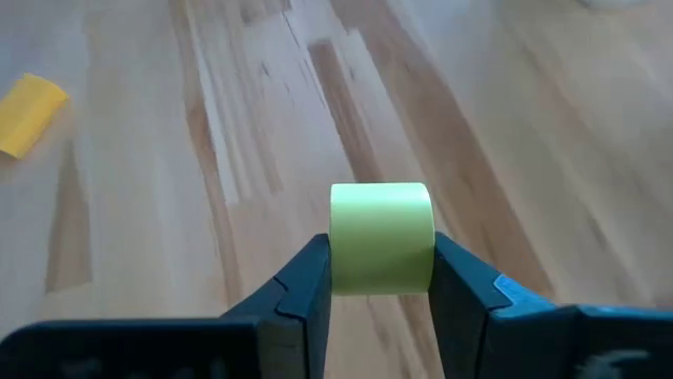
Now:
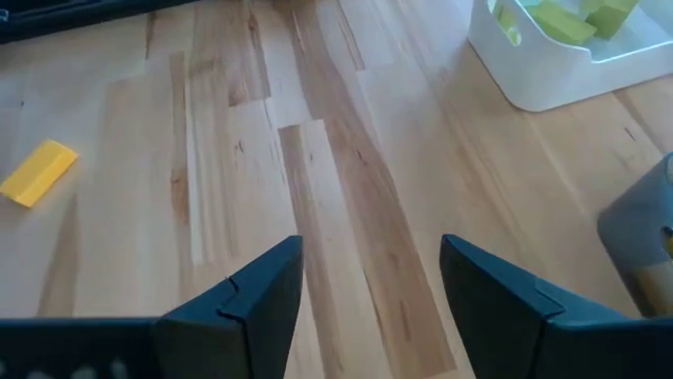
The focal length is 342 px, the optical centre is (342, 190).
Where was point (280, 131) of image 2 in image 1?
[309, 47]
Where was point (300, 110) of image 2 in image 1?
[329, 21]
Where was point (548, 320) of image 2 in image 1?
on the gripper
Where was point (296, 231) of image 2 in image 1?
[343, 154]
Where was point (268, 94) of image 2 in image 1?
[288, 6]
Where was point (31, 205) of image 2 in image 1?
[19, 156]
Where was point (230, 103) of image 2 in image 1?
[245, 21]
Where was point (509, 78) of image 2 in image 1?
out of view
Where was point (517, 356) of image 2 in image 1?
on the gripper
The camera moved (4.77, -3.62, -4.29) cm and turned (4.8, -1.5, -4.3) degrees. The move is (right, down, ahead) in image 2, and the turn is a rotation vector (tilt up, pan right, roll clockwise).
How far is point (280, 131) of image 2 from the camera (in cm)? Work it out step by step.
Same point in image 1: (309, 47)
Lens distortion: small
Without the rotation = (309, 47) rotated by (-4.8, 1.5, 4.3) degrees = (328, 78)
Disparity in y = 78 - 131 = -53 px
Pixels from centre = 78 - 190 = -112 px
Depth = (focal length · move down - pixels from centre · move ahead) / disparity = (342 · (-3.62) - (-112) · (-4.29)) / (-53) = (-1238.04 - 480.48) / (-53) = -1718.52 / (-53) = 32.4 cm
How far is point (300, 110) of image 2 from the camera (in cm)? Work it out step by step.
Same point in image 1: (329, 21)
Lens distortion: small
Without the rotation = (329, 21) rotated by (-4.8, 1.5, 4.3) degrees = (349, 55)
Disparity in y = 55 - 110 = -55 px
Pixels from centre = 55 - 190 = -135 px
Depth = (focal length · move down - pixels from centre · move ahead) / disparity = (342 · (-3.62) - (-135) · (-4.29)) / (-55) = (-1238.04 - 579.15) / (-55) = -1817.19 / (-55) = 33.0 cm
